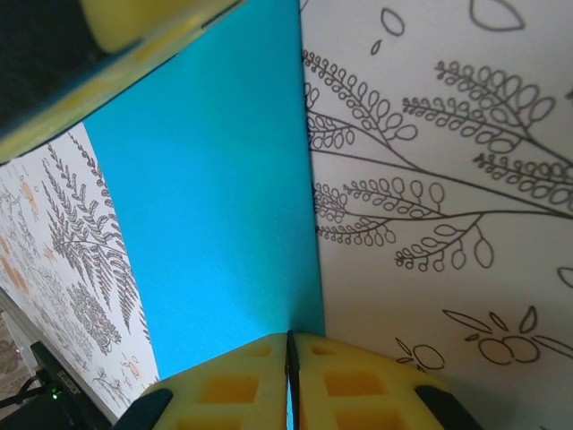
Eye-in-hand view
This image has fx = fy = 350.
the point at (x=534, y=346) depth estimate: 0.054 meters.
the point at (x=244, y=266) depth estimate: 0.094 meters.
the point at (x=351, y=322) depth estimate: 0.077 meters.
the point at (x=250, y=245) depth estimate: 0.089 meters.
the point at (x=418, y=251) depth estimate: 0.061 meters.
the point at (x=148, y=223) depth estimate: 0.121 meters.
